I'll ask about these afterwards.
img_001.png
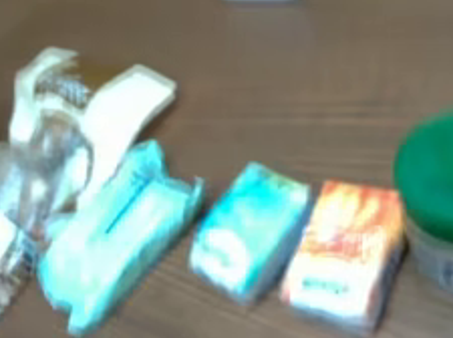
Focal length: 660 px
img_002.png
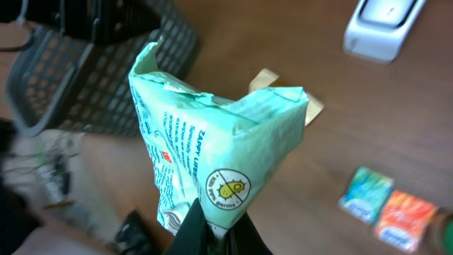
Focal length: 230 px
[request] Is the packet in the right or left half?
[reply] Right
